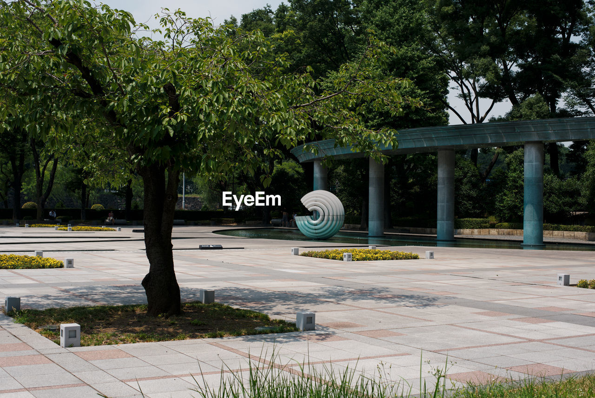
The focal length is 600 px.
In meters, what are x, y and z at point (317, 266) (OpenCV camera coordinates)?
(0.66, 2.25, 20.02)

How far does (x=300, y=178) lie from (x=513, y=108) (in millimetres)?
23072

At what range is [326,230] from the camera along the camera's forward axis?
34.9m

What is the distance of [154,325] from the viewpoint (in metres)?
9.52

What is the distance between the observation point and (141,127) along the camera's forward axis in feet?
28.1

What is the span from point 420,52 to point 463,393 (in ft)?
132

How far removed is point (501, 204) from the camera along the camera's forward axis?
151 feet

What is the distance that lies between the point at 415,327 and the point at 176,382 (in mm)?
4670

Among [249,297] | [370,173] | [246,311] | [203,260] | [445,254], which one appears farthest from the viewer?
[370,173]

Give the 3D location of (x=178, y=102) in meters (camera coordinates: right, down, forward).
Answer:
(-1.93, -1.55, 9.64)

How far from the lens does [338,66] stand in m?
52.5

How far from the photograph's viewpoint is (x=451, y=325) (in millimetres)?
9977

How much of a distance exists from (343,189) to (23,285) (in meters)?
42.7

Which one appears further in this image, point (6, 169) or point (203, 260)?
point (6, 169)

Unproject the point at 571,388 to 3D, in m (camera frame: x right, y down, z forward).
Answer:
(2.68, 1.86, 5.84)

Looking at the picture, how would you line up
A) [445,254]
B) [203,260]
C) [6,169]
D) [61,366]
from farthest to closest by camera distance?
1. [6,169]
2. [445,254]
3. [203,260]
4. [61,366]

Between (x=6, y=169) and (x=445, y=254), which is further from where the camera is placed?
(x=6, y=169)

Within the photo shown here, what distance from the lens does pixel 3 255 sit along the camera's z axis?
18844 millimetres

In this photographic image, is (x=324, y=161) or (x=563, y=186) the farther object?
(x=563, y=186)

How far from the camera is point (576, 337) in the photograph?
9.12 metres

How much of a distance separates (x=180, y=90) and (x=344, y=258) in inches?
557

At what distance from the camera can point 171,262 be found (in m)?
10.3

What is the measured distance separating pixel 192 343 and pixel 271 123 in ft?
10.9
